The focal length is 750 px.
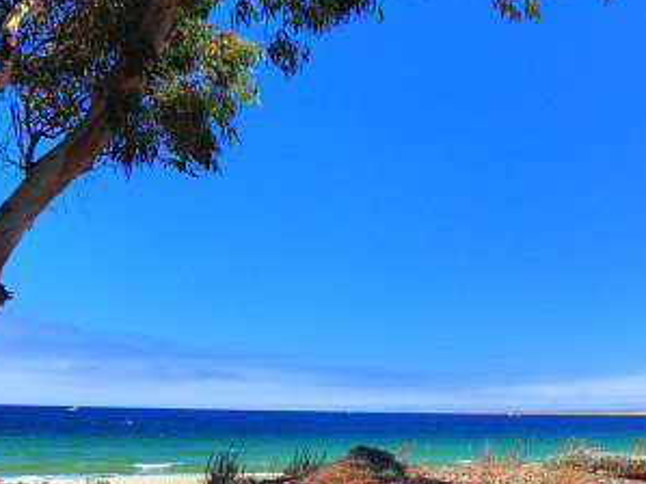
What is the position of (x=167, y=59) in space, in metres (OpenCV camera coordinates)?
(-1.91, -2.48, 11.15)

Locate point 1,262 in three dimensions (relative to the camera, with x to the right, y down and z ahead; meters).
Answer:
(-3.41, 0.24, 9.73)

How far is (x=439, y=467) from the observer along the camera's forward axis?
41.3 ft

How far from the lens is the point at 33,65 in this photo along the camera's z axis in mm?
11495

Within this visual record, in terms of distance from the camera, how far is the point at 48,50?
11.6m

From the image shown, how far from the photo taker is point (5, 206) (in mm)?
9850

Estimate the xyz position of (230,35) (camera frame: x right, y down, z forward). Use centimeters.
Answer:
(-127, -328, 1273)

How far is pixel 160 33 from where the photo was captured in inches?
403

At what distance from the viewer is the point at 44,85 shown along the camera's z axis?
1152 centimetres

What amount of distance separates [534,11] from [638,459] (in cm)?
704

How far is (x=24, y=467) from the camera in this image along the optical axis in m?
30.8

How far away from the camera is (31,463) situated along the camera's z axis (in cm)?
3410

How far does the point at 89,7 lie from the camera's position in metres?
10.9
